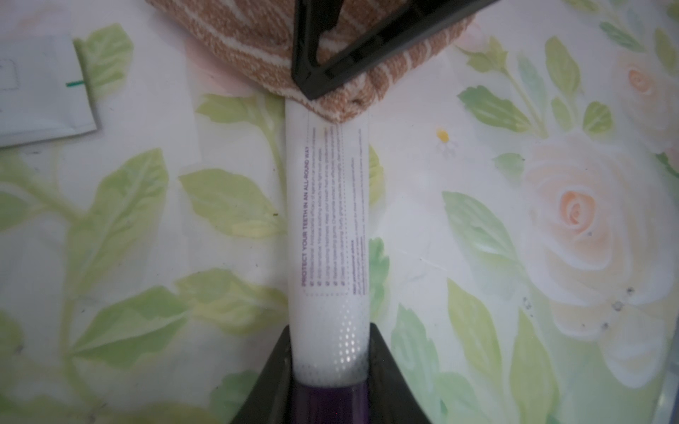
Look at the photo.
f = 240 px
**Question:** Suppose a leash fixed at the camera lets a toy go as far as the dark purple cap at (x=338, y=405) at most. Could the toy get to the white plastic toothpaste tube?
**Answer:** no

**Question:** Suppose scene points in front of the lens get negative z values. Which object's z is the minimum of the two, the dark purple cap at (x=338, y=405) or the white plastic toothpaste tube?
**Answer:** the white plastic toothpaste tube

